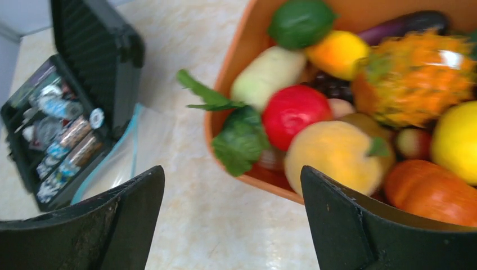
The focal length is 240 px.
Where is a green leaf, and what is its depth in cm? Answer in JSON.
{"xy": [378, 150], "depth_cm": 19.6}
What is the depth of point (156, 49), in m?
0.57
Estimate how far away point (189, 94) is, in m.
0.51
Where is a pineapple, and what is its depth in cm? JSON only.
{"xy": [413, 81], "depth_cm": 22.6}
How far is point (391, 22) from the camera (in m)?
0.31
